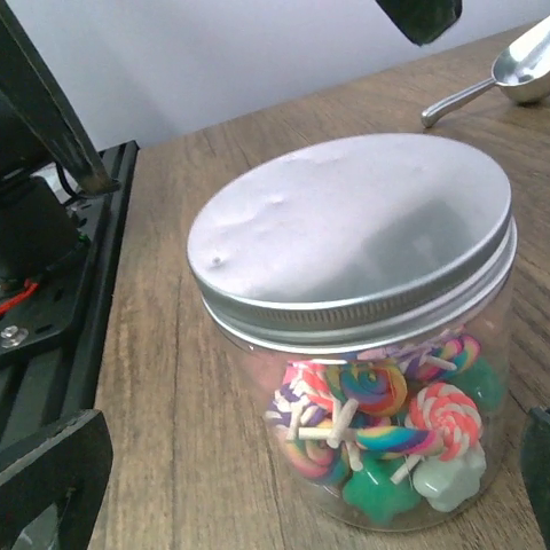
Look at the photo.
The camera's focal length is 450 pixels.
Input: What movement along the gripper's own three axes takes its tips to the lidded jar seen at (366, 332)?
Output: Right: 1.1 cm, up: 2.2 cm and forward: 0.6 cm
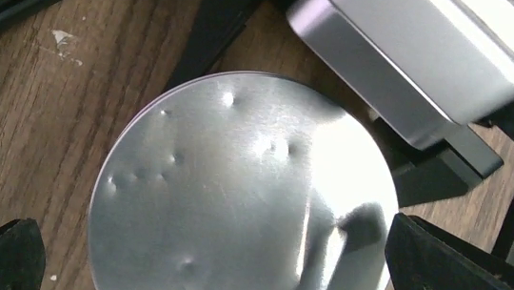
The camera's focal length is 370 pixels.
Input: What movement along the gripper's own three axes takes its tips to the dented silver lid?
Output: Right: 0.6 cm, up: 0.9 cm and forward: 0.6 cm
